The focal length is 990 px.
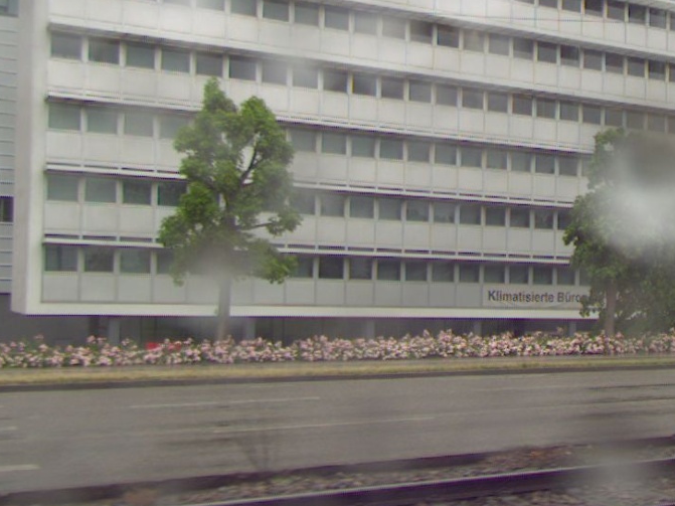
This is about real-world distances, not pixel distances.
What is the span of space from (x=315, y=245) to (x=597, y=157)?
28.1 meters

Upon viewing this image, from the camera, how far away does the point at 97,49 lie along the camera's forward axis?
171ft

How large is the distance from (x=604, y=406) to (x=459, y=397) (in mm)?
2133

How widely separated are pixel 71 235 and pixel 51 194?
2.18 meters

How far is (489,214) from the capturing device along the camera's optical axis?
60.6 meters

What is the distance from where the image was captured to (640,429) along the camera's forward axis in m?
10.4

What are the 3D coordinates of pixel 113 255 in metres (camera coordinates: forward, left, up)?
(52.04, 11.27, -0.10)

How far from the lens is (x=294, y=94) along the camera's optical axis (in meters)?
56.0

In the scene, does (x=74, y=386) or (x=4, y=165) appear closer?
(x=74, y=386)

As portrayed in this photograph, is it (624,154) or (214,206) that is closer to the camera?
(214,206)

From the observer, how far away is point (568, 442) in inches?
373

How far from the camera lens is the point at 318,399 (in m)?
13.9

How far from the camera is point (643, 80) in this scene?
2581 inches

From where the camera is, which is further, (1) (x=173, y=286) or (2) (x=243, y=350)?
(1) (x=173, y=286)

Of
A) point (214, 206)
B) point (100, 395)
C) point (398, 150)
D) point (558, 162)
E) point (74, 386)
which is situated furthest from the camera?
point (558, 162)

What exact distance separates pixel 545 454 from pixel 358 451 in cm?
170

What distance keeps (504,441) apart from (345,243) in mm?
47535

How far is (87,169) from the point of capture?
2036 inches

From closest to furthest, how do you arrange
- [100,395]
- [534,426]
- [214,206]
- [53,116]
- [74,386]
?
1. [534,426]
2. [100,395]
3. [74,386]
4. [214,206]
5. [53,116]

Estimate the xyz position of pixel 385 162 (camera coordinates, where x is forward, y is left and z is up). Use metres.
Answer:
(58.09, -2.93, 5.06)

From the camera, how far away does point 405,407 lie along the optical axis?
509 inches

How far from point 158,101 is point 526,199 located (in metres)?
23.3

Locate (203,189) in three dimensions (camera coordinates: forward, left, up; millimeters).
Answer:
(24860, 3225, 1489)
